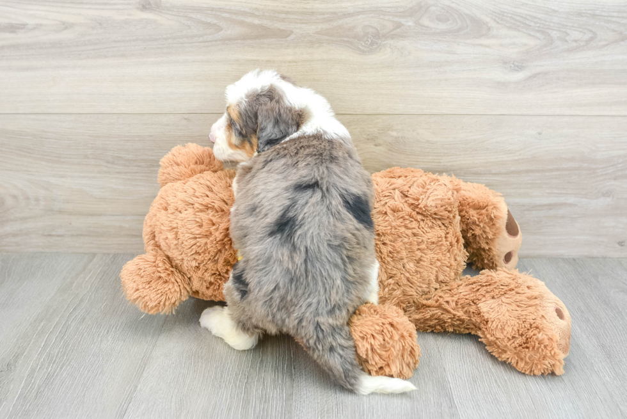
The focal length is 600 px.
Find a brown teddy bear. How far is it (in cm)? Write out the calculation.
Pixel: (405, 259)
Edge pixels: (146, 221), (565, 307)
Size in the image = sqrt((565 - 146)^2 + (307 - 221)^2) = 428 px
Actual size: about 50.0 cm
Distance from the camera = focal length * actual size / size in the image = 600 * 50.0 / 428 = 70.1 cm
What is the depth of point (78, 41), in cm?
75.6
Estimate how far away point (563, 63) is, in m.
0.762
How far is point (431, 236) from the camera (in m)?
0.696
